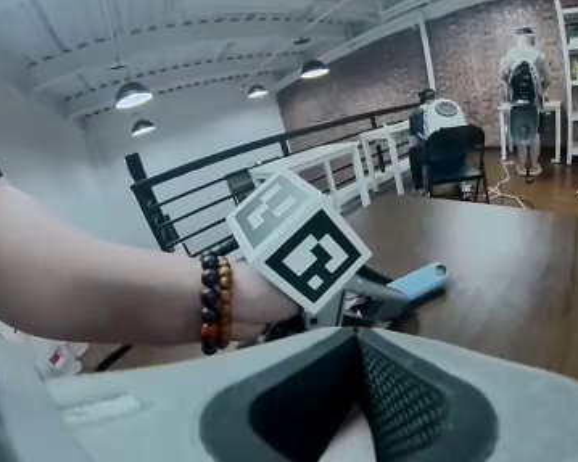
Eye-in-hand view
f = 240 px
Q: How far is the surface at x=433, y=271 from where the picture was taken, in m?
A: 0.28 m
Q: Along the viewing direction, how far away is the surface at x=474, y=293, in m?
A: 0.25 m
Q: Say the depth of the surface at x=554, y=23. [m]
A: 1.25 m
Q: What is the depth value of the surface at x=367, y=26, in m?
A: 3.43 m
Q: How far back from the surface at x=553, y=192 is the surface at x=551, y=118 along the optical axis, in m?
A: 0.45 m
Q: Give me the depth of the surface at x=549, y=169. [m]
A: 1.76 m
